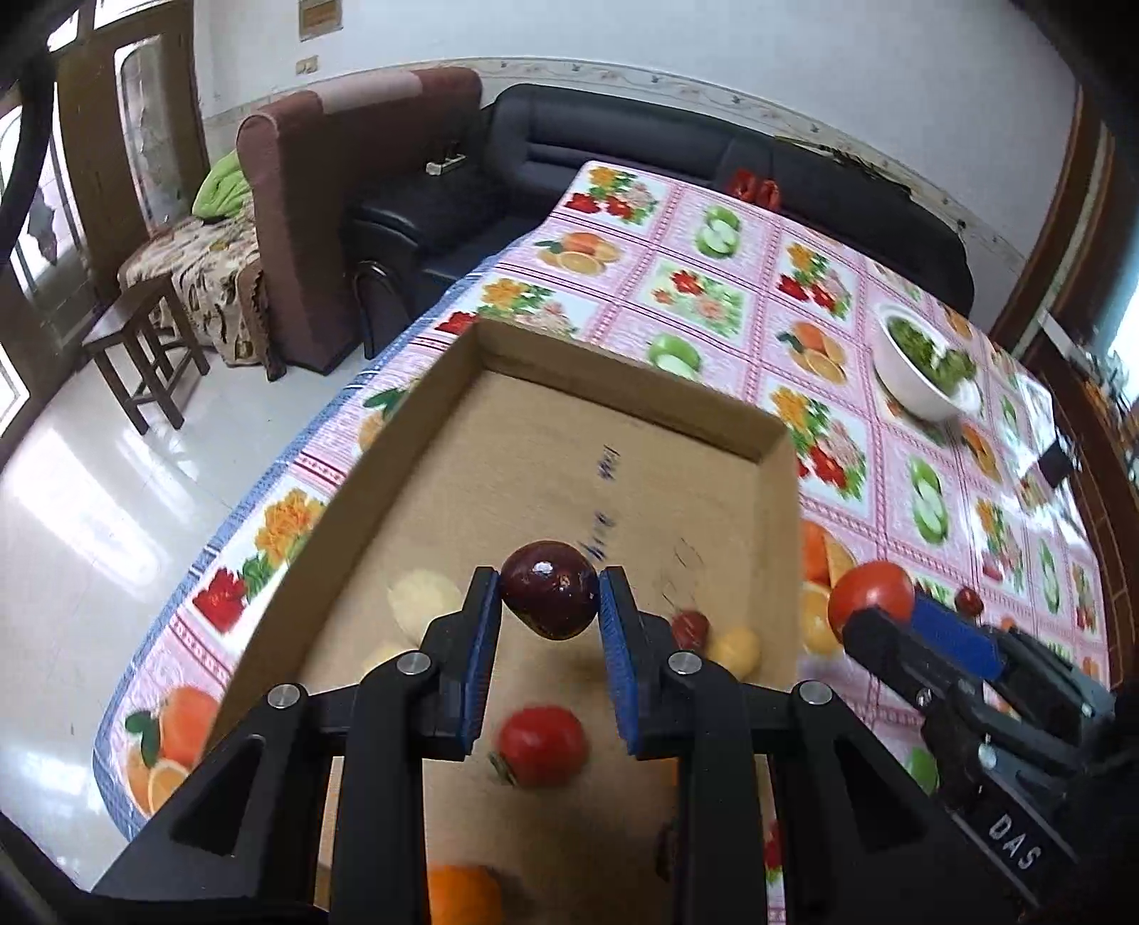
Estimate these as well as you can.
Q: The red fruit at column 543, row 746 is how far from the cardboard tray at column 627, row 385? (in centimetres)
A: The distance of the cardboard tray at column 627, row 385 from the red fruit at column 543, row 746 is about 19.7 centimetres.
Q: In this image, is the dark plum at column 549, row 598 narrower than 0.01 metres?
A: no
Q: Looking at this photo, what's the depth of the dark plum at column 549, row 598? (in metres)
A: Along the camera's viewing axis, the dark plum at column 549, row 598 is 0.111 metres out.
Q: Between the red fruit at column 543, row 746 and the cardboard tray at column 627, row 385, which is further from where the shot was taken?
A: Comparing the cardboard tray at column 627, row 385 with the red fruit at column 543, row 746, the object at greater depth is the cardboard tray.
